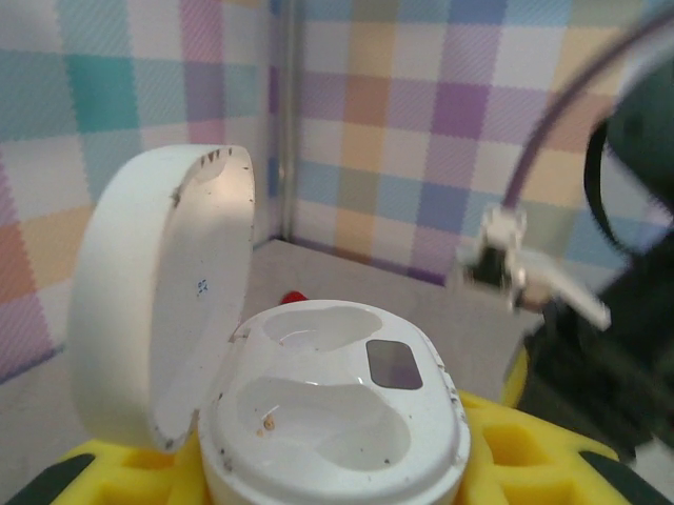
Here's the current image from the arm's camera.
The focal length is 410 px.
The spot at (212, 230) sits 0.083 metres from the camera.
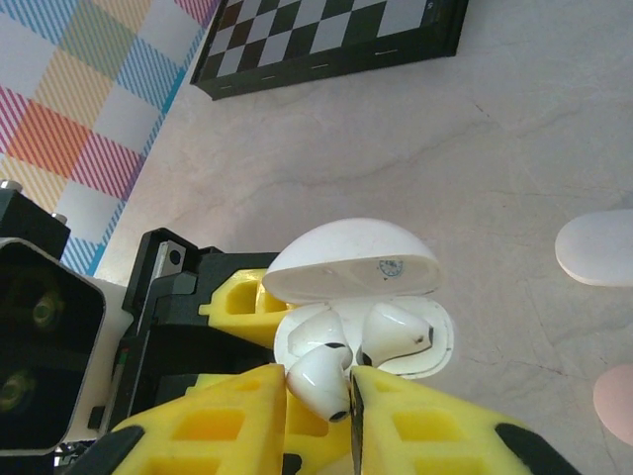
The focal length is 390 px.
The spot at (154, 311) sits 0.132 metres from the camera.
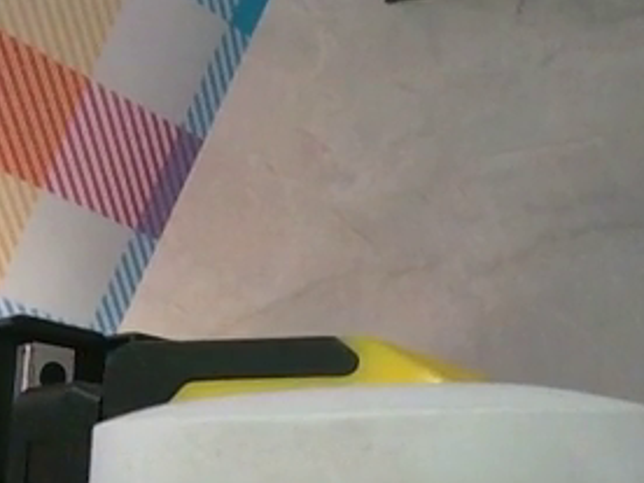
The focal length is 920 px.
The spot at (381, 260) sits 0.514 metres from the camera.
